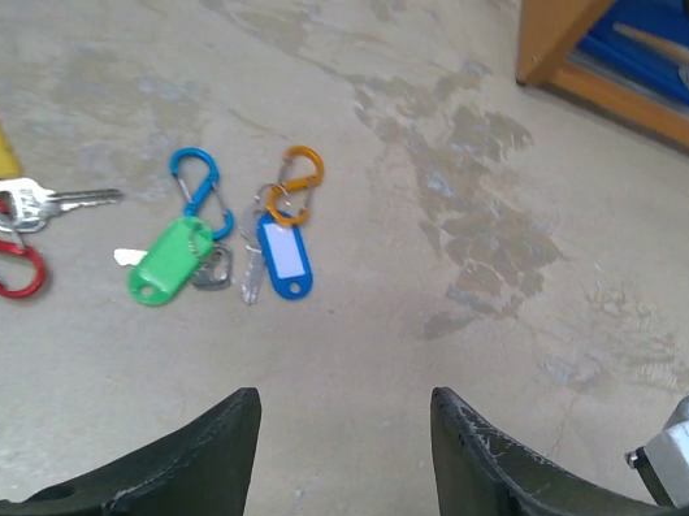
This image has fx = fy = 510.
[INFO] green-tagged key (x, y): [167, 261]
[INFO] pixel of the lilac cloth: Not in the image
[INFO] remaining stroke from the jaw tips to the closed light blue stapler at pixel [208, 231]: Not visible
